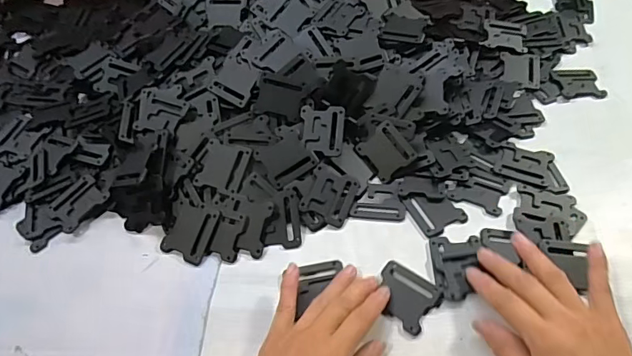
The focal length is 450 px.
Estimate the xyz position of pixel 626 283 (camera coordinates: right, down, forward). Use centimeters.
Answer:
(25.0, 8.5, 35.9)

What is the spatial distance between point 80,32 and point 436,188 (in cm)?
50.8

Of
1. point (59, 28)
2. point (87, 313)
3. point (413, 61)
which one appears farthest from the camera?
point (59, 28)

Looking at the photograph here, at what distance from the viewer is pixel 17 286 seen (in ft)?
1.33

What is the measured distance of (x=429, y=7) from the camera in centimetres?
55.1

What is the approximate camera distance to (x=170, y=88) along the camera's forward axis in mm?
480

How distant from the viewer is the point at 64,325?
1.262 feet

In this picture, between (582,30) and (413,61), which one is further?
(582,30)

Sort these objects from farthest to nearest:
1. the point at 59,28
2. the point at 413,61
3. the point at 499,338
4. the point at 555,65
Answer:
the point at 59,28, the point at 555,65, the point at 413,61, the point at 499,338

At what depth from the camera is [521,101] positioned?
18.76 inches

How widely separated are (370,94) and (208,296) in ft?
0.80

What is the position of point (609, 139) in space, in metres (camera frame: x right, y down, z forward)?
(0.296, -0.038, 0.445)

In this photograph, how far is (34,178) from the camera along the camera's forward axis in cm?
46.8

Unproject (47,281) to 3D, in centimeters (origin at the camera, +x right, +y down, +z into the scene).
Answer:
(-23.3, 9.0, 40.8)

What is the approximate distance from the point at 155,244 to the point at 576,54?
1.683 ft

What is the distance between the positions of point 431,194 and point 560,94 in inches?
8.03

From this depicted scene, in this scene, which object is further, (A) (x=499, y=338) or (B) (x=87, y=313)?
(B) (x=87, y=313)

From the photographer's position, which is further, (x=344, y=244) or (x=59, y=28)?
(x=59, y=28)

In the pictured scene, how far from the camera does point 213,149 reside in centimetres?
43.8

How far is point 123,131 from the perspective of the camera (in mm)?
461

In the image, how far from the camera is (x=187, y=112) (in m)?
0.46

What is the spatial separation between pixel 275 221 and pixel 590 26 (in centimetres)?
47.2
